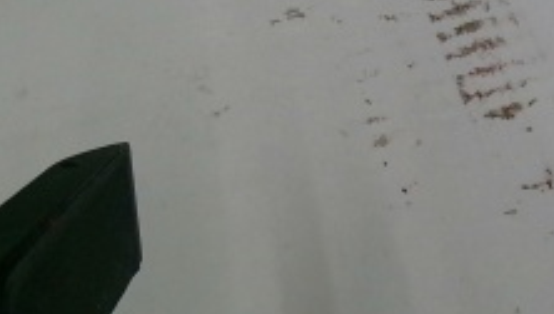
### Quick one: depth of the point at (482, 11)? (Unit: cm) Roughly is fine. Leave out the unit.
24

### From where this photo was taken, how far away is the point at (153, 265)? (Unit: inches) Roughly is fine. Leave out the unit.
8

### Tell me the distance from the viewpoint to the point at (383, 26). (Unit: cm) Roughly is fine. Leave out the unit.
24

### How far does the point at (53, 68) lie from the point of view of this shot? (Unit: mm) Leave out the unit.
247

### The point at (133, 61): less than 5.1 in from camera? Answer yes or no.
no

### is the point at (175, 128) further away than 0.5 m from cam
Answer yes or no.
no

